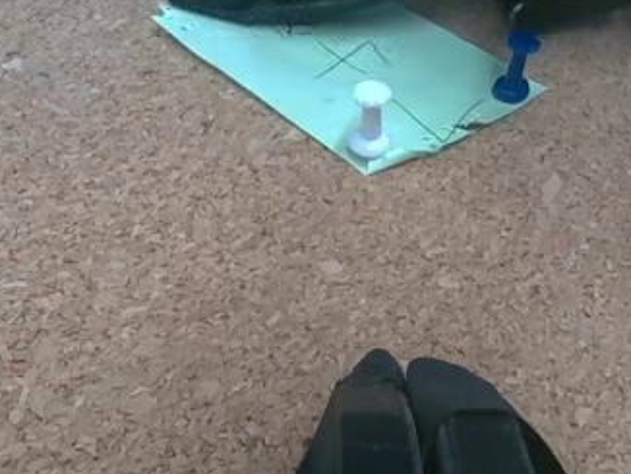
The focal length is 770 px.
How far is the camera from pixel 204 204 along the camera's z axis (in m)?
0.132

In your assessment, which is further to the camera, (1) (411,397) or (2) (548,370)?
(2) (548,370)

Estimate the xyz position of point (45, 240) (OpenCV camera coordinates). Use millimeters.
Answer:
(-43, 1, 124)

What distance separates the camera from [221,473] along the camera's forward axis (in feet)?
0.313

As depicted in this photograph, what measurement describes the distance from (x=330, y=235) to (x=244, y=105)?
40 mm

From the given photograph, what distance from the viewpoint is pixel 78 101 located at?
0.500 ft

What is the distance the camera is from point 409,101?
157 mm

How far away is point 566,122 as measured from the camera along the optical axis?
15.5cm

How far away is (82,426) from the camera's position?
0.327 feet

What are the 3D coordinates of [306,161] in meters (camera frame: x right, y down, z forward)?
(-0.001, -0.014, 0.142)

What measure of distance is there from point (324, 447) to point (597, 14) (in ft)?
0.481

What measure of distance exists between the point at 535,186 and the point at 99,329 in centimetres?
8.0

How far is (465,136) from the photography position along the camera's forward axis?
149 mm

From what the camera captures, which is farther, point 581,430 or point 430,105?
point 430,105

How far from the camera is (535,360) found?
0.362 feet

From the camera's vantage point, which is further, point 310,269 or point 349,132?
point 349,132

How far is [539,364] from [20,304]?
0.077m
